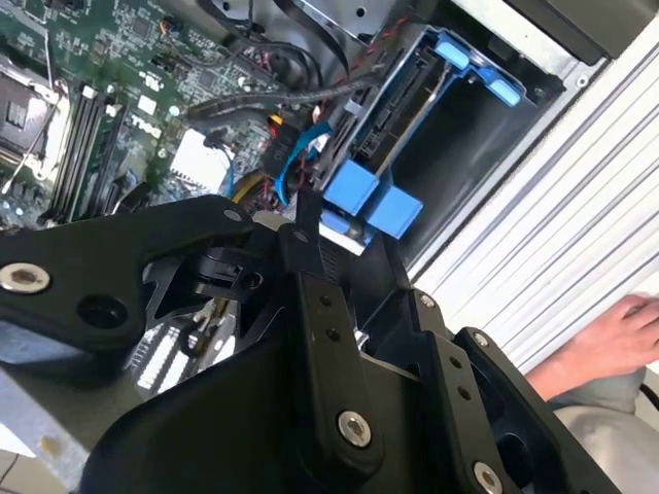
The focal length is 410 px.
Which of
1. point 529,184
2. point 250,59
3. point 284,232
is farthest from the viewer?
point 529,184

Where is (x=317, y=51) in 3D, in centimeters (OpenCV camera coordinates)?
(-0.8, -15.3, 32.2)

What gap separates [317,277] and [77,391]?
0.054m

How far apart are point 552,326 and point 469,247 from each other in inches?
5.86

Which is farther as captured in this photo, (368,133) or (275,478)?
(368,133)

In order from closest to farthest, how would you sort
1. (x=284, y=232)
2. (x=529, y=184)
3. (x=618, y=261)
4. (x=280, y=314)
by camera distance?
(x=280, y=314)
(x=284, y=232)
(x=529, y=184)
(x=618, y=261)

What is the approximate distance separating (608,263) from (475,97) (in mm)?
255

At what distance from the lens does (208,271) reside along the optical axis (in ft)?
0.340

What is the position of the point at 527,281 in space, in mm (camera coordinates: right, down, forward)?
(209, 38, 426)

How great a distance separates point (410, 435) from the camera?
79mm

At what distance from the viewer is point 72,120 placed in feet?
1.135

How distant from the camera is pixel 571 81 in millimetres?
179

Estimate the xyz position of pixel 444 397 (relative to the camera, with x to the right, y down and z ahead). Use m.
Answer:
(0.023, 0.031, 0.082)

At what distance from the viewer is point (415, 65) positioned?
0.198m

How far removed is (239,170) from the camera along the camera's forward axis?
36.3cm

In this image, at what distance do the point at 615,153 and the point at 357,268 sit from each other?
1.064 ft

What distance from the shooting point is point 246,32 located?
304mm

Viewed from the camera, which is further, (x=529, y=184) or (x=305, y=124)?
(x=529, y=184)

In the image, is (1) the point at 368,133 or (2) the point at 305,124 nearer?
(1) the point at 368,133

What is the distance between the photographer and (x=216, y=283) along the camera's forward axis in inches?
4.17

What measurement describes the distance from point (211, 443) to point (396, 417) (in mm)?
38

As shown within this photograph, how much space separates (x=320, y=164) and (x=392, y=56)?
0.085 m

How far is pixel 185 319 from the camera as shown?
45.0cm
